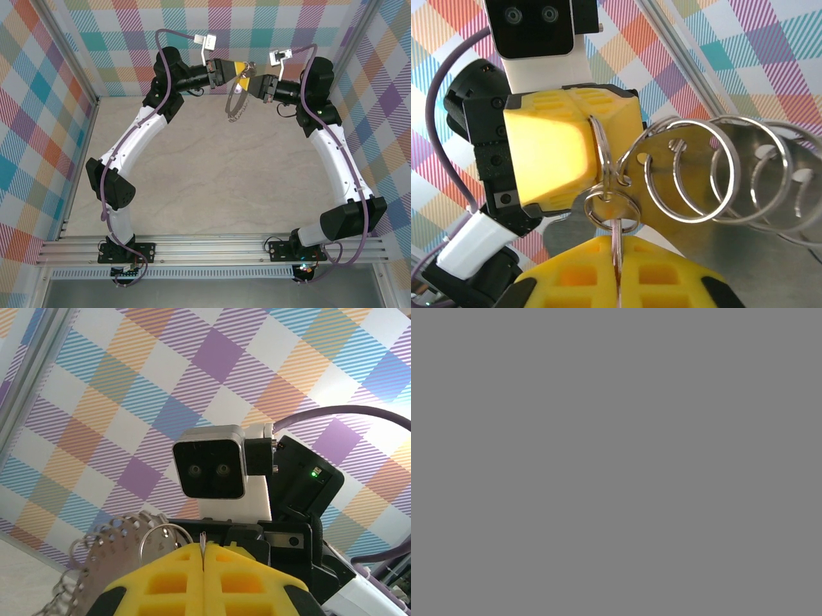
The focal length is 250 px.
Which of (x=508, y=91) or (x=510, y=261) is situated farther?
(x=510, y=261)

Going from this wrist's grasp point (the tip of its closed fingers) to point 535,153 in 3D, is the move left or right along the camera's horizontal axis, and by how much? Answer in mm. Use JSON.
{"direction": "left", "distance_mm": 26}

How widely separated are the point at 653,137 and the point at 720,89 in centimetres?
80.9

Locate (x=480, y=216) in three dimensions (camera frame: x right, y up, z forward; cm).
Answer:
(-14.7, -6.8, 27.7)

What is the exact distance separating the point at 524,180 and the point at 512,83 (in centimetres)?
8.4

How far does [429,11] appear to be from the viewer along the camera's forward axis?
0.616 metres

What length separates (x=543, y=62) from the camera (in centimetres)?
14.2

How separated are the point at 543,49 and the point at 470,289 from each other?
394 millimetres

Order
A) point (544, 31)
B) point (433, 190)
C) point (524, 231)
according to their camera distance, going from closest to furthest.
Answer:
point (544, 31) → point (524, 231) → point (433, 190)

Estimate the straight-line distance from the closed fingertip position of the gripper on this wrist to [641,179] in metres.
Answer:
0.031

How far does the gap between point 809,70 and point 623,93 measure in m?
0.562

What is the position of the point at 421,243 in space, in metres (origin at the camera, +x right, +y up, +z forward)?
(-0.563, -0.263, 0.736)

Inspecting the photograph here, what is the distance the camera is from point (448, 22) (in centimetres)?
62.9

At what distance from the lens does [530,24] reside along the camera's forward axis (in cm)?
12.8

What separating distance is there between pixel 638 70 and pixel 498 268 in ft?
2.101

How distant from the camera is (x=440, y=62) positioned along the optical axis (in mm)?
644

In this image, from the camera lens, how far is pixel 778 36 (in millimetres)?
495

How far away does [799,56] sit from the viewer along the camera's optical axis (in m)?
0.490

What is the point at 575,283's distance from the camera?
7.1cm

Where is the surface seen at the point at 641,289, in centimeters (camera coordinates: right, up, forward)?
(0.7, -3.1, 5.9)

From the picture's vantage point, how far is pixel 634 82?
30.96 inches

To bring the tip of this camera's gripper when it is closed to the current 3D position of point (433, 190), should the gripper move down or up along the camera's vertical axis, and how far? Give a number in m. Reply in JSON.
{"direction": "down", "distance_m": 0.067}

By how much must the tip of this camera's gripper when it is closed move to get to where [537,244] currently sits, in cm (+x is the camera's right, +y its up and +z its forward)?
(-25.1, -25.9, 72.7)

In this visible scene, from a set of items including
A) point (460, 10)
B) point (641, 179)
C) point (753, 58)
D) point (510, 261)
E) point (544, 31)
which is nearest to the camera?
point (641, 179)

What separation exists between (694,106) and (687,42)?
214mm

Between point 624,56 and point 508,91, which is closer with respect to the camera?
point 508,91
